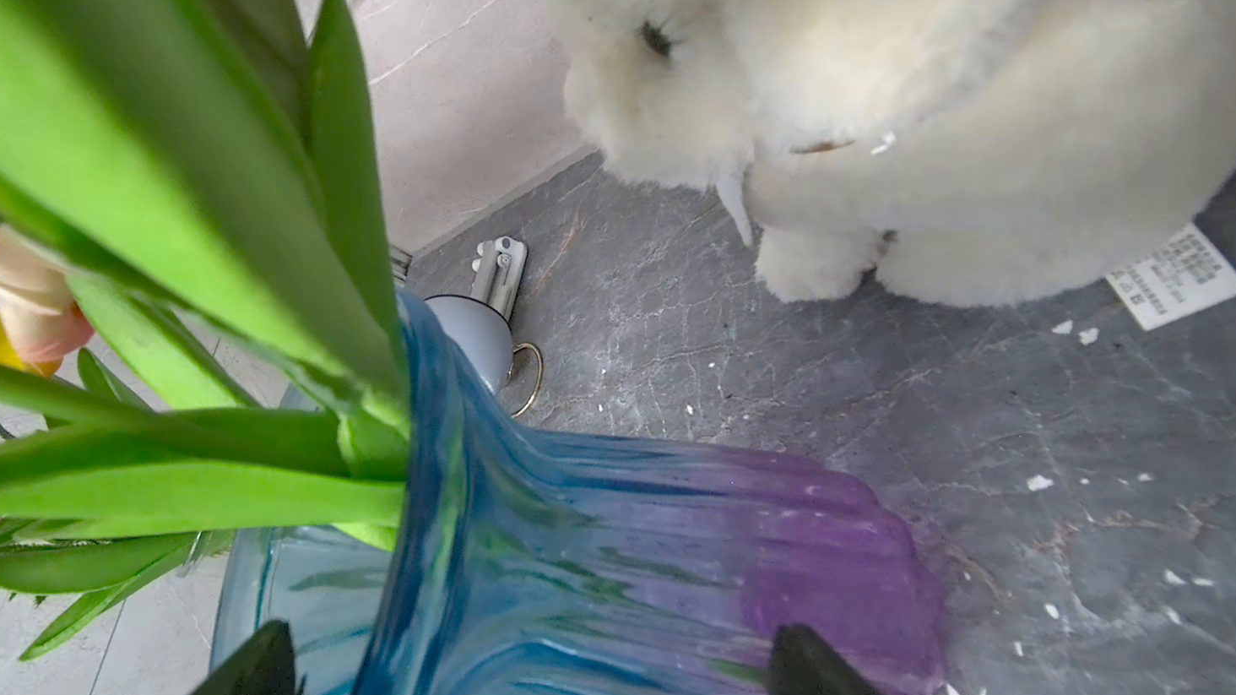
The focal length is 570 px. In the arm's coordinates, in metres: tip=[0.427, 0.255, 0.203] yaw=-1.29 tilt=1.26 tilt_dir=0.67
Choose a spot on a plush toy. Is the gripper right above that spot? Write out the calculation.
Plush toy: pixel (981, 60)
Going straight down, the gripper lands at: (547, 646)
Error right in the picture ≈ 0.088 m
Error up in the picture ≈ 0.088 m
Picture right, in the arm's axes = (cos(yaw), sin(yaw)) = (cos(-1.29), sin(-1.29)) = (0.277, -0.961)
Picture up, in the arm's axes = (-sin(yaw), cos(yaw)) = (0.961, 0.277)
Move = error right × picture right + error up × picture up = 0.088 × (0.277, -0.961) + 0.088 × (0.961, 0.277) = (0.109, -0.060) m
Goal = tip + move = (0.427, 0.255) + (0.109, -0.060) = (0.536, 0.195) m
Distance to move = √(0.109² + (-0.060)²) = 0.124 m
Lined up (within 0.02 m)? 0.124 ≥ 0.02, so no
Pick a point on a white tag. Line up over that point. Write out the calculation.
White tag: pixel (1184, 278)
Going straight down, the gripper lands at: (547, 646)
Error right in the picture ≈ 0.109 m
Error up in the picture ≈ 0.107 m
Picture right, in the arm's axes = (cos(yaw), sin(yaw)) = (cos(-1.29), sin(-1.29)) = (0.277, -0.961)
Picture up, in the arm's axes = (-sin(yaw), cos(yaw)) = (0.961, 0.277)
Move = error right × picture right + error up × picture up = 0.109 × (0.277, -0.961) + 0.107 × (0.961, 0.277) = (0.133, -0.075) m
Goal = tip + move = (0.427, 0.255) + (0.133, -0.075) = (0.560, 0.180) m
Distance to move = √(0.133² + (-0.075)²) = 0.153 m
Already lined up (within 0.02 m)? 0.153 ≥ 0.02, so no
